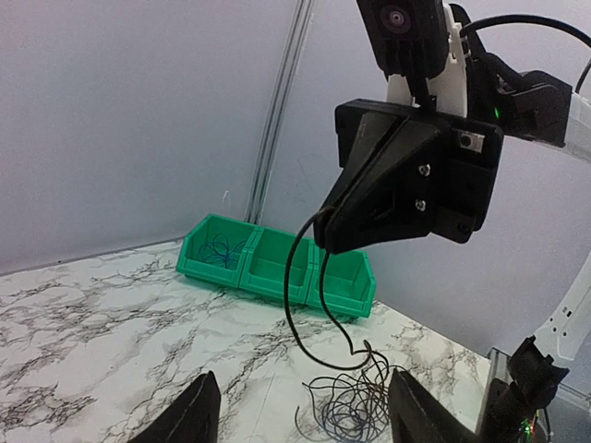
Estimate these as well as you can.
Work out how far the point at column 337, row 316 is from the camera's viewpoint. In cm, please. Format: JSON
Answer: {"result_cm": 56.9}
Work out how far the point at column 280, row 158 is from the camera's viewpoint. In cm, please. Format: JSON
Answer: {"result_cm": 84.4}
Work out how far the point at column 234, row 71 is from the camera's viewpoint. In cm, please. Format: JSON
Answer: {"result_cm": 65.7}
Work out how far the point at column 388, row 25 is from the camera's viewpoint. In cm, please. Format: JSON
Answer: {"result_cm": 12.2}
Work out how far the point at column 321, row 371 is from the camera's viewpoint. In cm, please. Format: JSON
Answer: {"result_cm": 42.6}
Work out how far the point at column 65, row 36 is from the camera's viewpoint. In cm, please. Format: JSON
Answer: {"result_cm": 34.3}
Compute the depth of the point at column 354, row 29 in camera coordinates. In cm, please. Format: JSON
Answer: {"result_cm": 65.3}
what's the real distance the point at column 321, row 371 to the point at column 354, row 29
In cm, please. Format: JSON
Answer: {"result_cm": 74.2}
